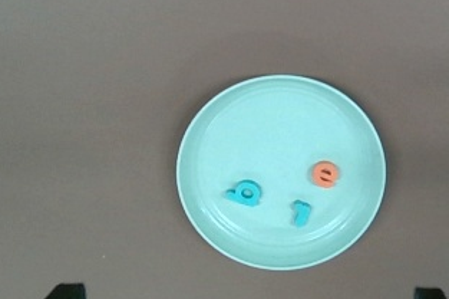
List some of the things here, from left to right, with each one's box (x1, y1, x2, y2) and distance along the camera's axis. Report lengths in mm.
- turquoise plate: [176, 75, 386, 270]; 546 mm
- blue plastic letter: [225, 180, 261, 207]; 549 mm
- blue plastic letter: [293, 200, 311, 227]; 552 mm

